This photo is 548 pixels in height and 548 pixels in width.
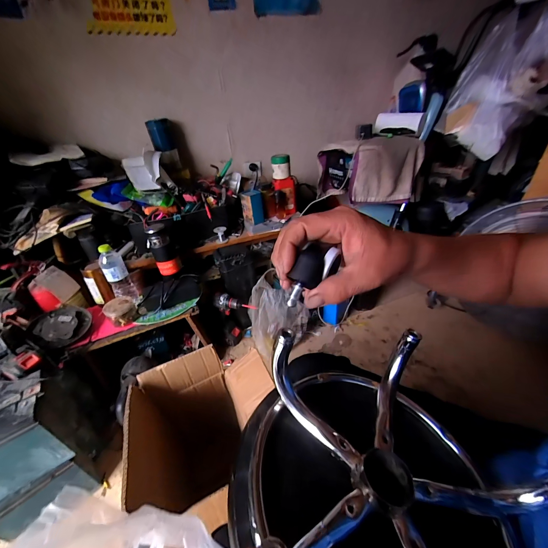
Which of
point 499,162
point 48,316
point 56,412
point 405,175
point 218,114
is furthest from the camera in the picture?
point 499,162

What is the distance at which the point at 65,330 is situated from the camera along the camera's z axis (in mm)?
782

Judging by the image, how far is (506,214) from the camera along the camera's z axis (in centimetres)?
96.2

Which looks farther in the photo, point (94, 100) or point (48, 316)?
point (94, 100)

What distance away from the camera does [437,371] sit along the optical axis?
95.0 centimetres

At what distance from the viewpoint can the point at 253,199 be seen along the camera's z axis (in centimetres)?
105.4

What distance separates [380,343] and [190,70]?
135.8 cm

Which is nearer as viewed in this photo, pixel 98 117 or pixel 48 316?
pixel 48 316

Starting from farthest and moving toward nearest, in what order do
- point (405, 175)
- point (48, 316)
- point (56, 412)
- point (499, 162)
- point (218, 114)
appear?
point (499, 162)
point (218, 114)
point (405, 175)
point (48, 316)
point (56, 412)

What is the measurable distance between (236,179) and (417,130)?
2.602 ft

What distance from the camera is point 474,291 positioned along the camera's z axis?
0.35 meters

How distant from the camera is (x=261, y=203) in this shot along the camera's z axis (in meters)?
1.08

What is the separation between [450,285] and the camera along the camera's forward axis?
349 millimetres

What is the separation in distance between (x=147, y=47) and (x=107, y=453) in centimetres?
139.8

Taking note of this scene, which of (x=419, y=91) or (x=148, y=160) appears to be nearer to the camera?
(x=148, y=160)

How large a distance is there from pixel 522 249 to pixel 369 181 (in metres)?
0.77

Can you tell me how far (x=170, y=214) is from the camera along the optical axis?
98.5 centimetres

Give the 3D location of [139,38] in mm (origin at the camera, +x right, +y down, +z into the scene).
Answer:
(-486, -852, 951)

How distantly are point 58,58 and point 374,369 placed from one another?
1.62 metres

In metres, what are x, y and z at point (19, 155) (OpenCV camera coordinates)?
(-0.859, -0.401, 0.886)

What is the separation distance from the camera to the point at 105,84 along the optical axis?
102.8 cm

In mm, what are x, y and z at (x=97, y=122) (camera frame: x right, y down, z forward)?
(-735, -631, 1092)

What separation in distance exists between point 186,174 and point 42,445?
1.04m
